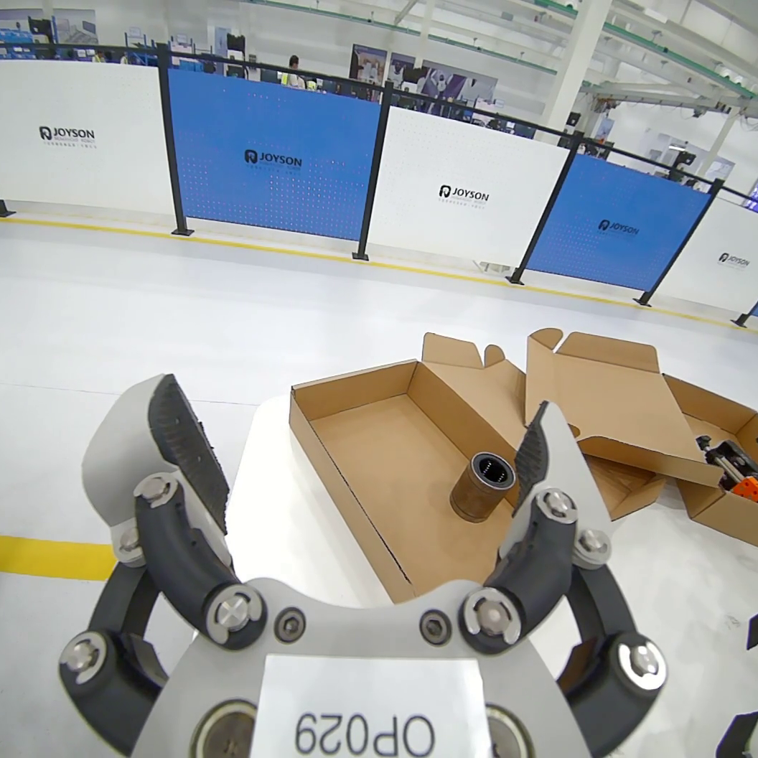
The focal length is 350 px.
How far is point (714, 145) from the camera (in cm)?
646.2
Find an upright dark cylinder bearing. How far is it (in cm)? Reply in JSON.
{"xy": [482, 489], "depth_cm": 36.5}
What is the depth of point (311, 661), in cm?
7.2
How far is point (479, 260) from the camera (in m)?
2.859
